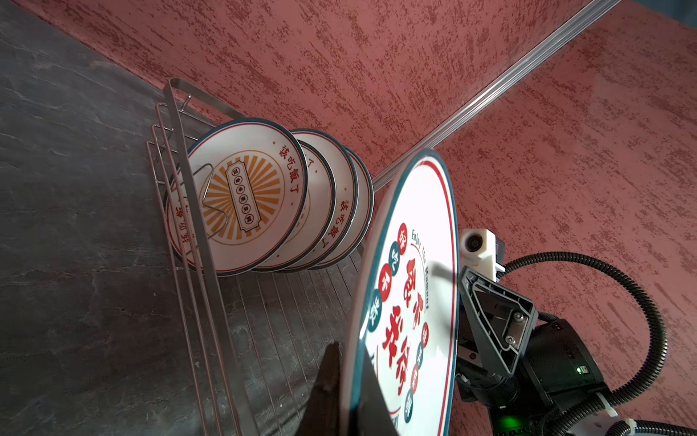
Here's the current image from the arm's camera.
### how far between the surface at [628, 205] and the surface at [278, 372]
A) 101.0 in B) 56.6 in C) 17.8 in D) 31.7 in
D)

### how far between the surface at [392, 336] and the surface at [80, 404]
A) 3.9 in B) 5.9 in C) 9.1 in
C)

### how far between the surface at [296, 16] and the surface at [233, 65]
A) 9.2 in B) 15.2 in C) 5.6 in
C)

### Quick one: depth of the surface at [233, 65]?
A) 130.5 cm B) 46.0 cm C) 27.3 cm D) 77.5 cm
B)

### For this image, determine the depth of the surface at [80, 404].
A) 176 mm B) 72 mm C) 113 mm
A)

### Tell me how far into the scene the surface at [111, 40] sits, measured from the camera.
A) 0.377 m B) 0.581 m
A)

